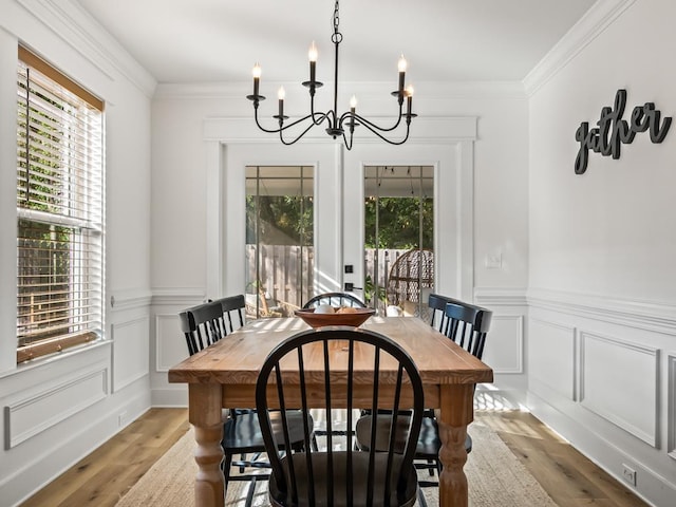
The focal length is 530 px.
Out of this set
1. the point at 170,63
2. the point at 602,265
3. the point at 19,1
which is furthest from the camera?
the point at 170,63

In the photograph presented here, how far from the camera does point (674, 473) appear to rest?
2281mm

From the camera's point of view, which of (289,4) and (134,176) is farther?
(134,176)

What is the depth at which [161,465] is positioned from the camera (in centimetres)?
285

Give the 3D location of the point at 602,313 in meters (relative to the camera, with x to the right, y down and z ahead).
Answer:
(1.43, 0.32, 2.88)

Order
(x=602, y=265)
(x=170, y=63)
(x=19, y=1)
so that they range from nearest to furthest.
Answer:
(x=19, y=1)
(x=602, y=265)
(x=170, y=63)

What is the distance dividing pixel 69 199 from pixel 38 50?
787 mm

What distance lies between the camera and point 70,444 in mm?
2875

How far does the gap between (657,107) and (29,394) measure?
3.21m

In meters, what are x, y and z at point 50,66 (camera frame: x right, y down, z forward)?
(-1.50, -0.98, 2.78)

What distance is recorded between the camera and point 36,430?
257cm

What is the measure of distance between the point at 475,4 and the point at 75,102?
2321mm

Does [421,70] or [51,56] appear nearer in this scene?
[51,56]

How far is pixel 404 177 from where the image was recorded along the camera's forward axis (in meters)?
4.22

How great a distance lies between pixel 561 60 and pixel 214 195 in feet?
8.62

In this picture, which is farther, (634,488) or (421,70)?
(421,70)

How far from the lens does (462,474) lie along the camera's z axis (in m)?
1.75

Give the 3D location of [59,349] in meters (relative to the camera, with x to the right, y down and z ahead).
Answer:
(-1.48, 0.51, 2.83)

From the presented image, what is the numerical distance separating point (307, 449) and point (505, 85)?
11.5 ft

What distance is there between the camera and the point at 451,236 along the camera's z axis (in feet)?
13.7

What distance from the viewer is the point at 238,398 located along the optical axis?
1.76 metres

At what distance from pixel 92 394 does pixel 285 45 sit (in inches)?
96.7

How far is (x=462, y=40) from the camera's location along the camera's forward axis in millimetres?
3350
